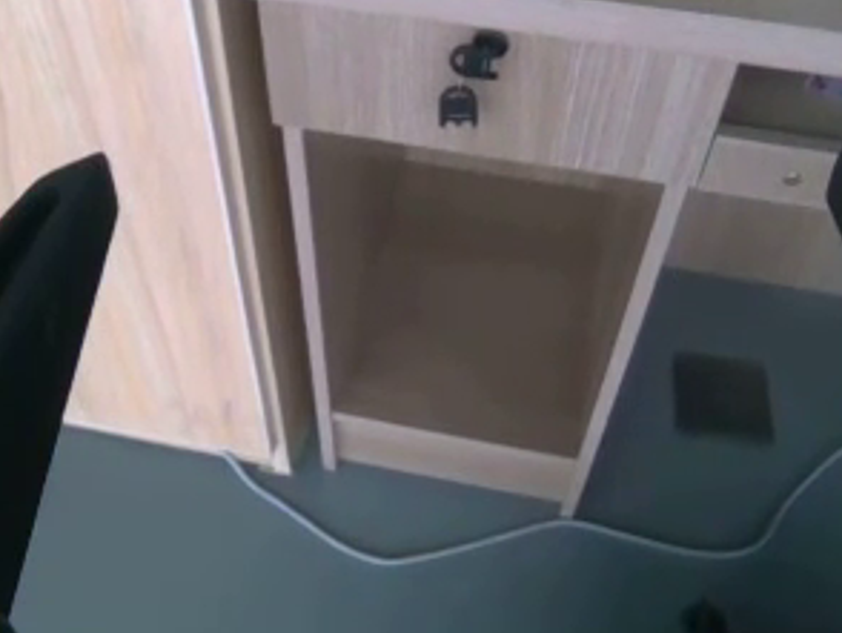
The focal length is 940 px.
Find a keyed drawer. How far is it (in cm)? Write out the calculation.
Location: (594, 107)
Opposite edges: (268, 62), (705, 122)
Span in pixels = √((705 − 268)² + (122 − 62)²) = 441 px
Actual span ≈ 27.1 cm
Depth = focal length × actual span / span in pixels = 940 × 27.1 / 441 = 57.8 cm
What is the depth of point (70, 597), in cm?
96.5
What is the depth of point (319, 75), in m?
0.588
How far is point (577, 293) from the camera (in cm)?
105.9
